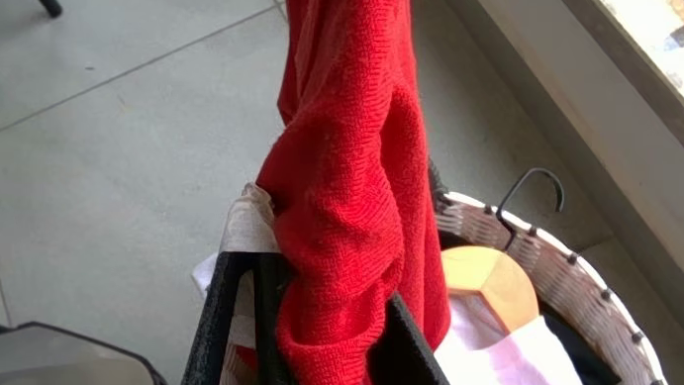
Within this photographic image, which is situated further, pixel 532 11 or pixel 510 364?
pixel 532 11

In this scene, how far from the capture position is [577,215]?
93.7 centimetres

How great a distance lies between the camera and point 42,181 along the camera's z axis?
1008mm

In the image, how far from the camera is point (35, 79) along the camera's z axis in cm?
110.0

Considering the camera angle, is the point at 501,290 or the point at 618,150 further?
the point at 618,150

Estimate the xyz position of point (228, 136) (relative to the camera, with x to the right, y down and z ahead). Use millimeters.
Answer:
(-186, -91, 1031)

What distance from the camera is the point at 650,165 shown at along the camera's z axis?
2.622 ft

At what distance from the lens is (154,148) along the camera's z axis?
1.03 m

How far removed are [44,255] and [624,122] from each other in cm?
82.2

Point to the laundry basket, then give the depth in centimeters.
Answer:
(601,305), 55.3 centimeters

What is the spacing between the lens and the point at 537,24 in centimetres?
89.8

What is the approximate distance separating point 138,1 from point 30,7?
8.62 inches

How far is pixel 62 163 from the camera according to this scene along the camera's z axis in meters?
1.02

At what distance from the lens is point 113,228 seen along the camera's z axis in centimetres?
96.7

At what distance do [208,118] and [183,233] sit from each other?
206 millimetres

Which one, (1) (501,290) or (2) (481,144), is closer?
(1) (501,290)

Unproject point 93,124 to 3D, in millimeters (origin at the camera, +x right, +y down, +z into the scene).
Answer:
(-423, -118, 1052)

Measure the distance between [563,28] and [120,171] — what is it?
0.67 m
